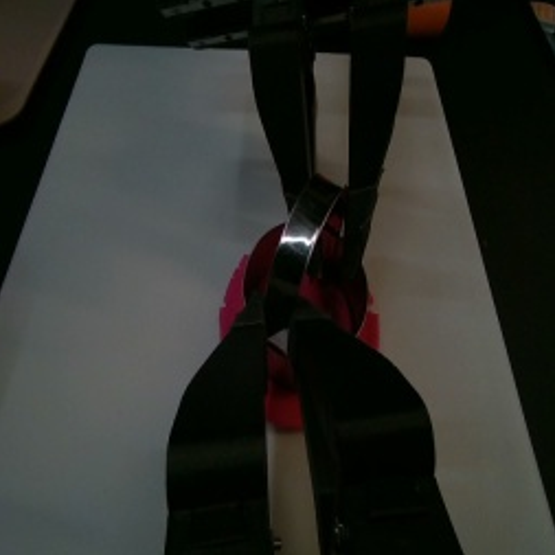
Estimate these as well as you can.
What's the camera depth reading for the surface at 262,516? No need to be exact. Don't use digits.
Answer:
sixty-nine millimetres
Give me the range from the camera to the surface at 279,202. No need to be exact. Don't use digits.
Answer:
one hundred eighty millimetres
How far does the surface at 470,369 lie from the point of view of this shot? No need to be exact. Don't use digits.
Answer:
one hundred fifty-three millimetres
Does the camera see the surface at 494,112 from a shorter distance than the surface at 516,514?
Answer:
no
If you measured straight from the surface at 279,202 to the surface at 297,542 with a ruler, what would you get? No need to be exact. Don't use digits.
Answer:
one hundred seventeen millimetres
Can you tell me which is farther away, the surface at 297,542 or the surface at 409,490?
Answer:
the surface at 297,542
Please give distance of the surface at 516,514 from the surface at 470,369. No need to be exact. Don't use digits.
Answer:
forty-six millimetres
